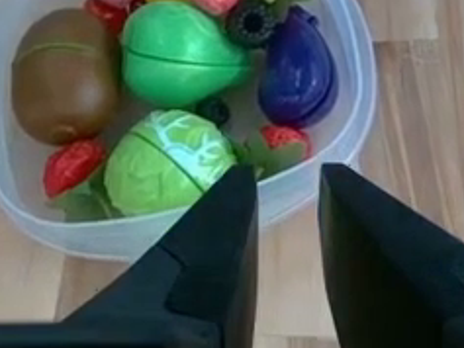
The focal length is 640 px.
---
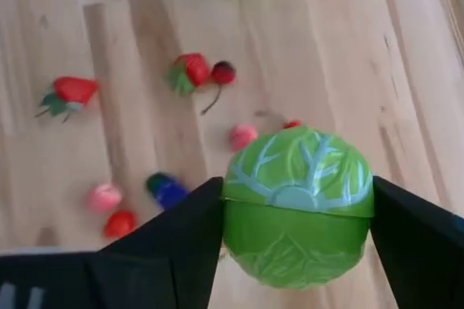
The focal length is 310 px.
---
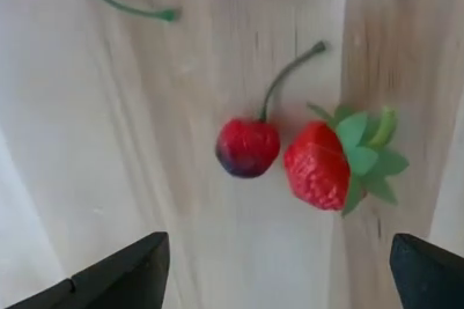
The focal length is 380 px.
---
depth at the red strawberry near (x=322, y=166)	5.1 inches
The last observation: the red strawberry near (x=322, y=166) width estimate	0.9 inches
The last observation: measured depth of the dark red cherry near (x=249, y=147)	5.3 inches
